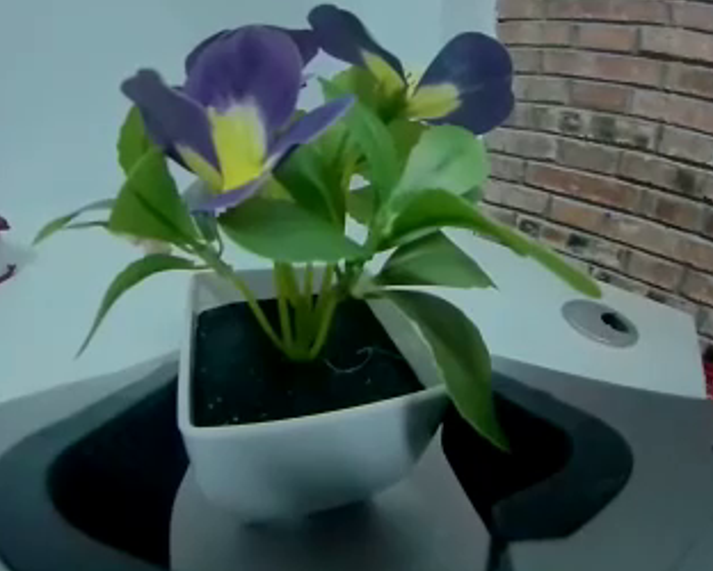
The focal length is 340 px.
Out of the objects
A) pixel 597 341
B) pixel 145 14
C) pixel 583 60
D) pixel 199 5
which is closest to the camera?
pixel 597 341

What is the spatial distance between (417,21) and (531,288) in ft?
1.70

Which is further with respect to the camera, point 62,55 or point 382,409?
point 62,55

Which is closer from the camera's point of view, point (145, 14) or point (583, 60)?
point (145, 14)

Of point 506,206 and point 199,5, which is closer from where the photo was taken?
point 199,5

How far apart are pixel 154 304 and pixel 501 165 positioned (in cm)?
71.9

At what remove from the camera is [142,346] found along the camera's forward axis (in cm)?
18.0

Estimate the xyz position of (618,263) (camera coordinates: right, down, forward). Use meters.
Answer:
(0.515, -0.018, 0.615)

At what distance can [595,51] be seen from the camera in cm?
49.3

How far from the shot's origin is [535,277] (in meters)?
0.32

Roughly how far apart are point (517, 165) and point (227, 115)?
73.5 cm

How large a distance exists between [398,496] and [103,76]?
0.48m

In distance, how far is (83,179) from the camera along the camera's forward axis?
1.086ft

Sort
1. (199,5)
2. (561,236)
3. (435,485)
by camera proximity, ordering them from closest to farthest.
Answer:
1. (435,485)
2. (199,5)
3. (561,236)

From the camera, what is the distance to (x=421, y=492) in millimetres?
139

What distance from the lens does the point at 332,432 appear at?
85 mm

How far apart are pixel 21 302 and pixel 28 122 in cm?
24.9

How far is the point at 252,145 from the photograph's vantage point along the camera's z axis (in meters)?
0.09

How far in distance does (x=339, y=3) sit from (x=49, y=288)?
60.5 cm

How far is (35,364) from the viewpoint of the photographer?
0.14 m

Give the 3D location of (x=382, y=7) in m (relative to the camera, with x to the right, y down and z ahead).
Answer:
(0.066, -0.523, 0.524)

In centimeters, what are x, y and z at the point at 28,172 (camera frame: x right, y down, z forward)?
(-37.9, -11.0, 28.0)

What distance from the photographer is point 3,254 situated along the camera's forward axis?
184mm
